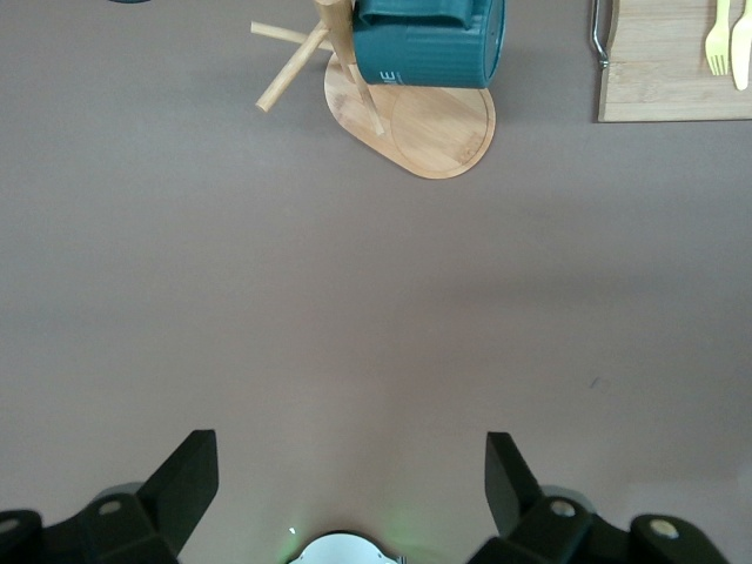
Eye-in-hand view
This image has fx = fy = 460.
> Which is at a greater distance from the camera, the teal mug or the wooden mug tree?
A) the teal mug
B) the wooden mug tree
B)
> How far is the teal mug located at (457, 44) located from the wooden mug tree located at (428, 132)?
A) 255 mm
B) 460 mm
A)
